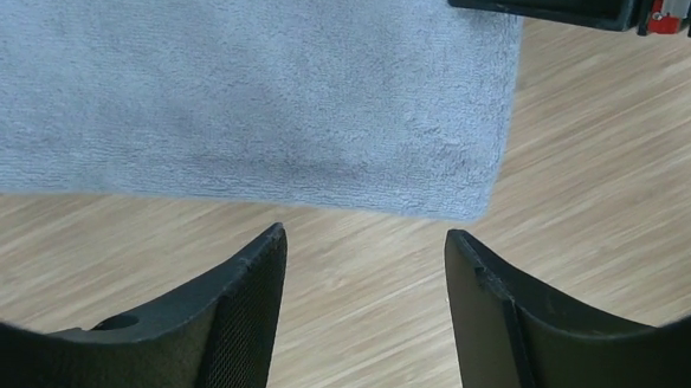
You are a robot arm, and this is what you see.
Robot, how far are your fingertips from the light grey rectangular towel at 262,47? 10.6 centimeters.
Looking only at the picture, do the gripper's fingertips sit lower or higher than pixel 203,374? Higher.
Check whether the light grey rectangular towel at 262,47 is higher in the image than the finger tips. Yes.
